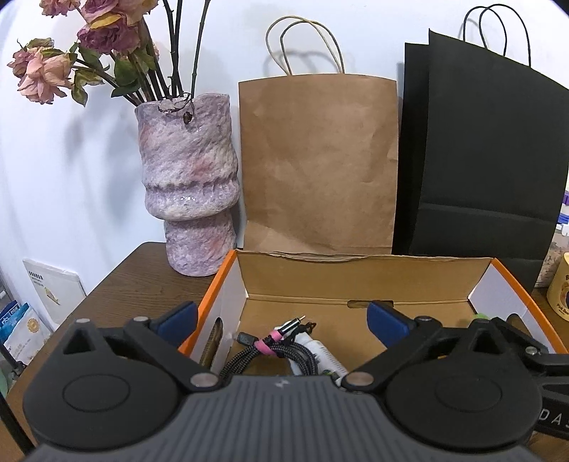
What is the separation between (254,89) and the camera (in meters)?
0.31

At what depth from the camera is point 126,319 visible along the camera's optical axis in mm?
279

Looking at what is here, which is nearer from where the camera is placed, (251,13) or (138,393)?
(138,393)

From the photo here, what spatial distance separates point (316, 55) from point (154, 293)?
15.67 inches

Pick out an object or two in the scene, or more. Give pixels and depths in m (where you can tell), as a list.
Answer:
- pink tie (270, 347)
- brown paper bag (316, 160): 0.313 m
- white charger (322, 351): 0.214 m
- black paper bag (483, 160): 0.231 m

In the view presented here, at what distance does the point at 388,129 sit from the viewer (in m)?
0.29

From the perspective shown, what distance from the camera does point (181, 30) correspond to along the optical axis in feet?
0.99

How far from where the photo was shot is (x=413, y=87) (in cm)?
25.3

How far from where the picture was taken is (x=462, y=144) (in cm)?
23.0

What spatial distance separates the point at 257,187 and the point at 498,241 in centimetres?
33.9

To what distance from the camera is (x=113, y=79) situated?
24.0cm

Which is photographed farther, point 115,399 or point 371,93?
point 371,93

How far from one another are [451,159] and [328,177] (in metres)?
0.15

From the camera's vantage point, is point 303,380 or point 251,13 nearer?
point 303,380

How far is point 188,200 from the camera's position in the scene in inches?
11.66

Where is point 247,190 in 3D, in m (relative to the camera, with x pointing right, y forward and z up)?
(-0.050, 0.363, 0.065)

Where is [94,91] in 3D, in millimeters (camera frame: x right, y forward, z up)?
(-372, 364, 288)

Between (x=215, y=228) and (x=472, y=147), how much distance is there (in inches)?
13.28
